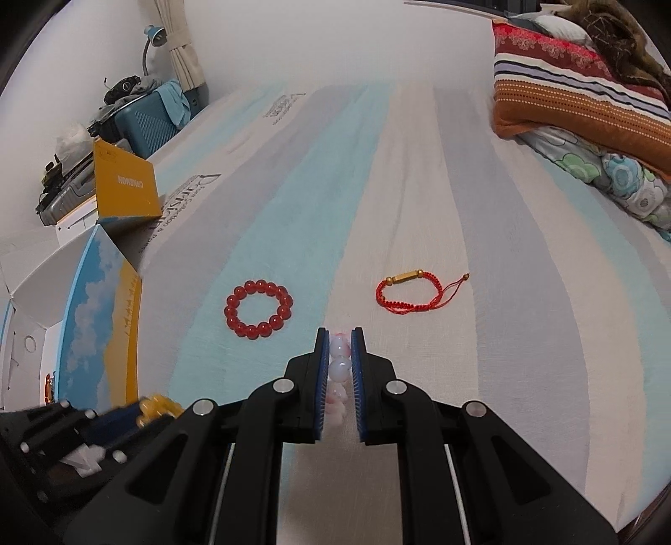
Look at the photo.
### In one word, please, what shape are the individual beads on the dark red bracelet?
Round

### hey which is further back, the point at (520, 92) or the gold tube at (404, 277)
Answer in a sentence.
The point at (520, 92) is the farther one.

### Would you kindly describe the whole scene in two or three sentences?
A dark two-fingered gripper reaches over a bed where a few pieces of beaded and braided jewellery are laid out. An open cardboard box stands on the left, with luggage and a small lamp behind it. Folded bedding is piled up at the top right.

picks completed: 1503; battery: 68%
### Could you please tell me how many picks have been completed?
1503 picks have been completed.

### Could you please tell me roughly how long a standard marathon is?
About 42.2 kilometres

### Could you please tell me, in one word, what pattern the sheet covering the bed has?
Striped

